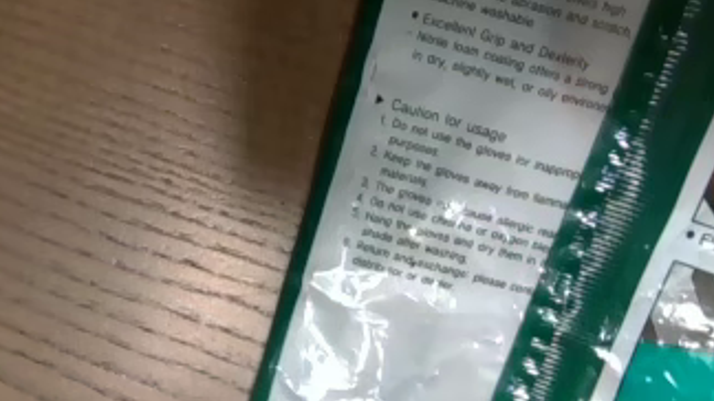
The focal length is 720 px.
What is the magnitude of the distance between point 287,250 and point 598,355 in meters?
0.073

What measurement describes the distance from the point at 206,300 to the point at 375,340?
0.140ft

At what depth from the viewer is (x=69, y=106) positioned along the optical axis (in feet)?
0.534

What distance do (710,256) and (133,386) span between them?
137 mm

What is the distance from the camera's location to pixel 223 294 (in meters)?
0.172

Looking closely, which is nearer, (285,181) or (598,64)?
(598,64)

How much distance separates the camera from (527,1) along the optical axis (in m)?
0.143

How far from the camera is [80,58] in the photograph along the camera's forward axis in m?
0.160

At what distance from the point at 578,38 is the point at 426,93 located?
0.103ft

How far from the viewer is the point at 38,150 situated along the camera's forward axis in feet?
0.542

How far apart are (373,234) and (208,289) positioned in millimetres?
45

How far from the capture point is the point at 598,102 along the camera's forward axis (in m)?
0.147

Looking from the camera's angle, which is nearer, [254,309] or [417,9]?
[417,9]

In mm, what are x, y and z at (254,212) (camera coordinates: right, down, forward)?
(-24, 3, 167)

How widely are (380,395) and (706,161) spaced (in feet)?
0.280

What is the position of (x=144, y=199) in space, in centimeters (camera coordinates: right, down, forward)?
(-5.1, 0.0, 16.7)

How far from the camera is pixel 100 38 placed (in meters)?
0.159

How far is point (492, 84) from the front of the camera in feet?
0.485

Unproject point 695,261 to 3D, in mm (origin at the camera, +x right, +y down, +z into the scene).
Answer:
(70, 13, 154)

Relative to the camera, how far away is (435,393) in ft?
0.540

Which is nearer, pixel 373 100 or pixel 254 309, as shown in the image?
pixel 373 100
